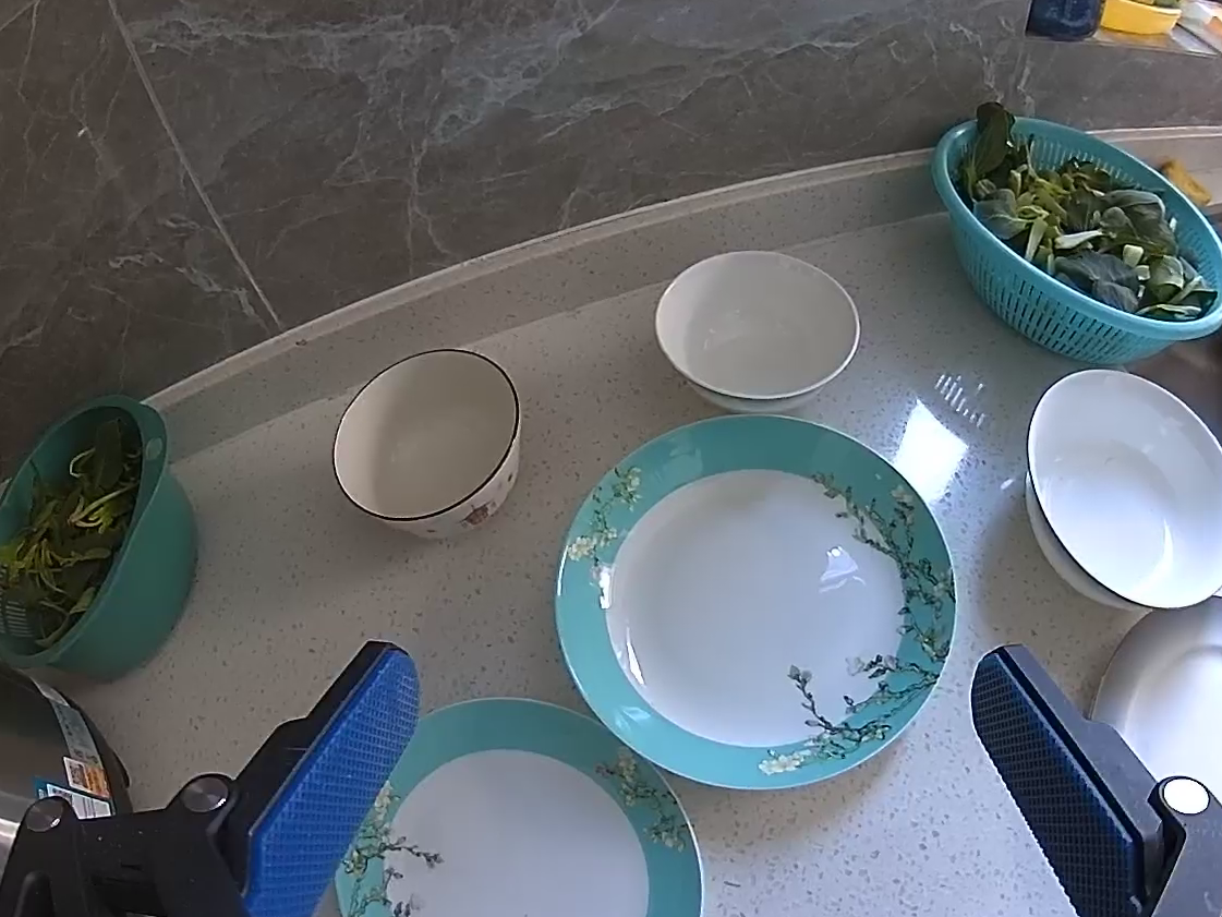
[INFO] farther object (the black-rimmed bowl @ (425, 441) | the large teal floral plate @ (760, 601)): The black-rimmed bowl
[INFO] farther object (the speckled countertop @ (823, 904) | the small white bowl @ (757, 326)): The small white bowl
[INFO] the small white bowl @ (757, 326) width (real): 11 centimeters
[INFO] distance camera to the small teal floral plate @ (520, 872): 30 centimeters
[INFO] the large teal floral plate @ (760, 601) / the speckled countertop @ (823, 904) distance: 17 centimeters
